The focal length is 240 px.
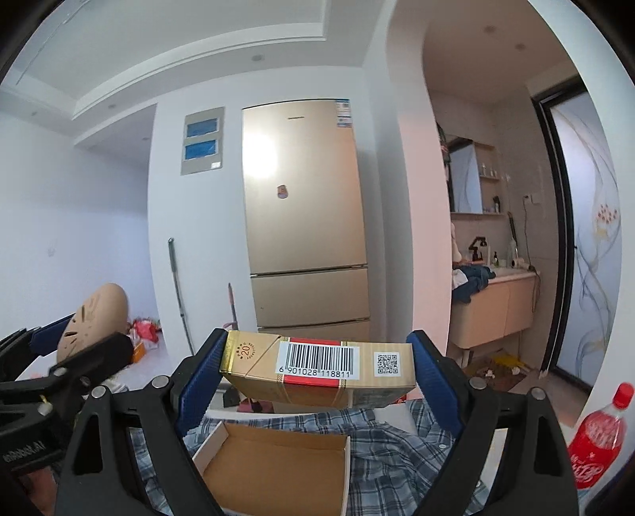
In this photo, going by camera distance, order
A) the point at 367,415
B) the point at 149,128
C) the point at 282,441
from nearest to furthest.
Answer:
1. the point at 282,441
2. the point at 367,415
3. the point at 149,128

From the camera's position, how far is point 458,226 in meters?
1.546

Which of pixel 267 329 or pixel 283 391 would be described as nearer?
pixel 283 391

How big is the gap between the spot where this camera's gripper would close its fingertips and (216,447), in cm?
39.8

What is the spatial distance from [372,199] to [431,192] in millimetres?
506

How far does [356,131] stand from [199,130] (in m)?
1.140

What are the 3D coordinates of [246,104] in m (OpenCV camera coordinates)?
(-0.509, -1.172, 1.446)

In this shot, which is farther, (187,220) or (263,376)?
(187,220)

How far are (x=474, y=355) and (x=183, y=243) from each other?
2.445 m

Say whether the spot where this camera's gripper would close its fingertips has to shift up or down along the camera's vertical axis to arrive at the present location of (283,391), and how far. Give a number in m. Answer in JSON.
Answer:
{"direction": "down", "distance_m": 0.021}

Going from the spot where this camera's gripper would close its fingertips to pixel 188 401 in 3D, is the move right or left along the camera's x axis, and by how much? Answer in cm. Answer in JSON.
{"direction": "left", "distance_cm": 4.4}

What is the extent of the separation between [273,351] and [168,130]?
2059 mm

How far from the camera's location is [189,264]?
5.080 feet

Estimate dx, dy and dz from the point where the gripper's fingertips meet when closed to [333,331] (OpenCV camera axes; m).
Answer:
(0.077, 0.267, 0.958)

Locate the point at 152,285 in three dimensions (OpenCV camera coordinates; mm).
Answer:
(-2375, 301, 2944)

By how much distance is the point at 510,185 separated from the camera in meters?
1.489

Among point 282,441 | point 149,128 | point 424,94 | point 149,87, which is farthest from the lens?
point 149,128

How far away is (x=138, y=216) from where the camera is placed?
2.693 metres

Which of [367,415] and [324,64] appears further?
[324,64]

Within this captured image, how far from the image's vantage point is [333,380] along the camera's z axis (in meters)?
0.093

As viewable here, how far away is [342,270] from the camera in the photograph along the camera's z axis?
1065 mm

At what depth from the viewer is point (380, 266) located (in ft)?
5.289

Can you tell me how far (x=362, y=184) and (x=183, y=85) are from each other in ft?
5.532

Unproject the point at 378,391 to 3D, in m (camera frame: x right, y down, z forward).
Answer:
(0.027, 0.054, 0.093)

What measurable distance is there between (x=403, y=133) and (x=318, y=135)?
17.97 inches

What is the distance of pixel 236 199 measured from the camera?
1517 mm

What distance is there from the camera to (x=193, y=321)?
5.215 ft
